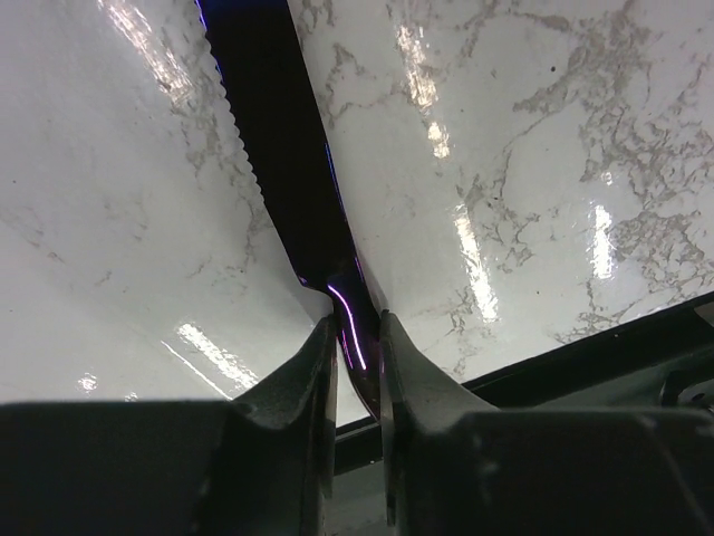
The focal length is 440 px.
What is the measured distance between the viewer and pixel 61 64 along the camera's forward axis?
0.289 feet

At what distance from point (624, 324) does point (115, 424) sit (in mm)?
201

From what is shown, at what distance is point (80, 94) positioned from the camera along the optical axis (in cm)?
9.2

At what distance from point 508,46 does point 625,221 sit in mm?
76

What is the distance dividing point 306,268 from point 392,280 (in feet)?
0.095

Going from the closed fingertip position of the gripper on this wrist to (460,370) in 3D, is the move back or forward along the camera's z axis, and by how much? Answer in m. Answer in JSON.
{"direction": "forward", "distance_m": 0.033}

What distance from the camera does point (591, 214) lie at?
0.453ft

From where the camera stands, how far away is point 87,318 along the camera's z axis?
0.132m

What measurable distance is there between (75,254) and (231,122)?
0.190ft

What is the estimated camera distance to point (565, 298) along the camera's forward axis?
163mm

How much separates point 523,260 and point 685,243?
0.062 m

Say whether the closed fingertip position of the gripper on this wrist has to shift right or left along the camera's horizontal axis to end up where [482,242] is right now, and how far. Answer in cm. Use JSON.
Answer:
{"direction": "right", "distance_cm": 3.9}

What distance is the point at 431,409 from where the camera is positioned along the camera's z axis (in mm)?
74

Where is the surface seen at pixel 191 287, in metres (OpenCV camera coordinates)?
(-0.052, 0.005, 0.131)

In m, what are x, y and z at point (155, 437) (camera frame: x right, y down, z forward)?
(-0.015, 0.012, 0.032)

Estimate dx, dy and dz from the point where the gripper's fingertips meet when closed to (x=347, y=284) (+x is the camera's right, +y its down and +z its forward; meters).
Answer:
(-0.003, -0.014, -0.012)

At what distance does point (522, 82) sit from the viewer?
0.349ft

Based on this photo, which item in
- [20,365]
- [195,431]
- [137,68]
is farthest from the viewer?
[20,365]

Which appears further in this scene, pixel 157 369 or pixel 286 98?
pixel 157 369

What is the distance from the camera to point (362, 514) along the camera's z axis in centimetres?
25.3

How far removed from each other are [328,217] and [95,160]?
58mm

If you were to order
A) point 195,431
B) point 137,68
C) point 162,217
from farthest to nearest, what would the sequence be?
point 162,217 → point 137,68 → point 195,431

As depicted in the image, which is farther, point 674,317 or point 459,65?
point 674,317

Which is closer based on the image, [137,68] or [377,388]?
[137,68]

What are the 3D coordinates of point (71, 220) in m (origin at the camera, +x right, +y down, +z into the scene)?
(-0.074, -0.013, 0.111)

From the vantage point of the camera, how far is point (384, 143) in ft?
0.364

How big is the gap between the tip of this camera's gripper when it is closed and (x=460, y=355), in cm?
5.1
